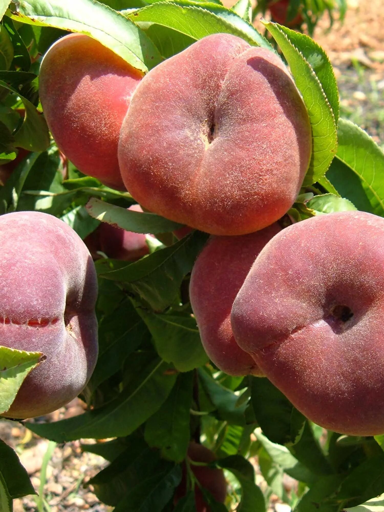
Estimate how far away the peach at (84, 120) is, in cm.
41.6
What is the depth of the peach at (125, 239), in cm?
51.2
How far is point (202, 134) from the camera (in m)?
0.39
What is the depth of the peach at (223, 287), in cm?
40.5
